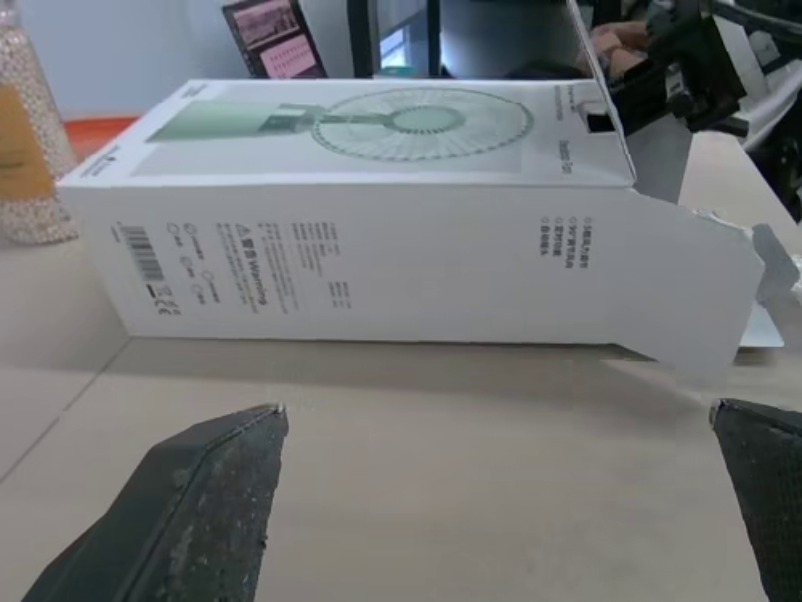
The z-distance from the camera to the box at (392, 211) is 0.262 metres.
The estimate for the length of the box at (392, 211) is 0.281 metres.
